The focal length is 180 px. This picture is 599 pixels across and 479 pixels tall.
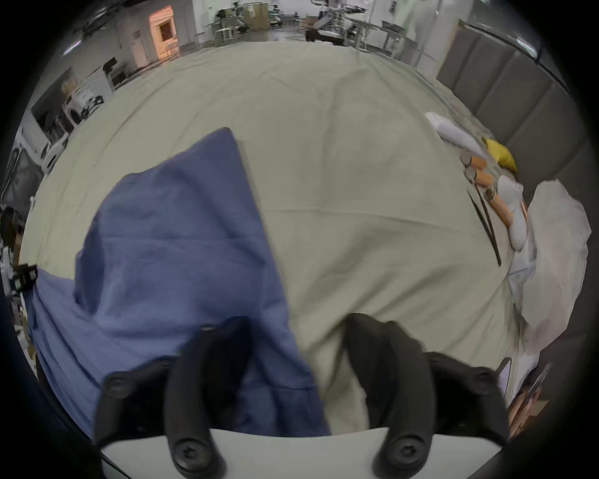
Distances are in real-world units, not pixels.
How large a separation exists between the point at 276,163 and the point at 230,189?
0.139 ft

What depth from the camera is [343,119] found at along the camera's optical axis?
0.540 feet

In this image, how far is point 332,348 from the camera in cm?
9.5

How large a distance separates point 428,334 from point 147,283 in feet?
0.740

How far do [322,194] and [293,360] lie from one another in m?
0.116

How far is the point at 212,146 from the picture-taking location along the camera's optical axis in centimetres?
13.7

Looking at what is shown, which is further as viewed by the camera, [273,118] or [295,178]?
[273,118]

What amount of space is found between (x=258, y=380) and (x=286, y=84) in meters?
0.332

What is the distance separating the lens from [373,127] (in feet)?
0.539

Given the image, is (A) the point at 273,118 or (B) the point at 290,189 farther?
(A) the point at 273,118

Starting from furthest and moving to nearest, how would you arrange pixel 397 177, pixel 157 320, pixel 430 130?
pixel 430 130 → pixel 397 177 → pixel 157 320

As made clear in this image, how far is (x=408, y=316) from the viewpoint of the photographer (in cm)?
10.2

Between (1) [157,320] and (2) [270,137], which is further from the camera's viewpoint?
(2) [270,137]

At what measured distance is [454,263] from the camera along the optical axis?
0.385 feet

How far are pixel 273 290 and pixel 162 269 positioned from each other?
3.73 inches

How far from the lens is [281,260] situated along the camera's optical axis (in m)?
0.111

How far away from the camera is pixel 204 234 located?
12.2 cm

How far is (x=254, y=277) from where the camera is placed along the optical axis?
114mm

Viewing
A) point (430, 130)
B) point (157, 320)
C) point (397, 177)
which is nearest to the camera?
point (157, 320)

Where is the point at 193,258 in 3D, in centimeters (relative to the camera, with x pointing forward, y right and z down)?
(11.6, -7.8, 1.4)

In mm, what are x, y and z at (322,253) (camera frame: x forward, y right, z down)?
(114, 15, 9)

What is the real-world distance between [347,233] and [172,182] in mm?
158

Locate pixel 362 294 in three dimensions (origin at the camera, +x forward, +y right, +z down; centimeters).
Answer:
(10.7, 4.0, 3.5)
